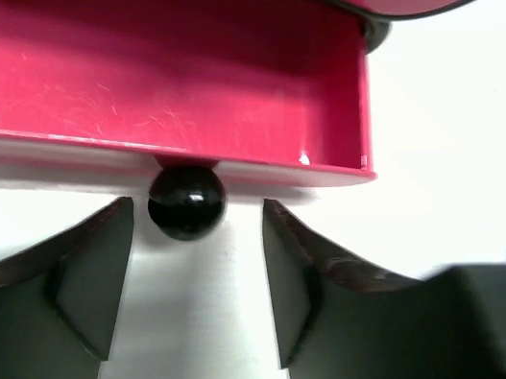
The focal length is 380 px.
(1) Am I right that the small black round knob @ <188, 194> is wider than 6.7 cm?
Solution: no
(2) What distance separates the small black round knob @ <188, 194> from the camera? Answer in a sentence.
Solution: The estimated depth of the small black round knob @ <188, 194> from the camera is 13 cm.
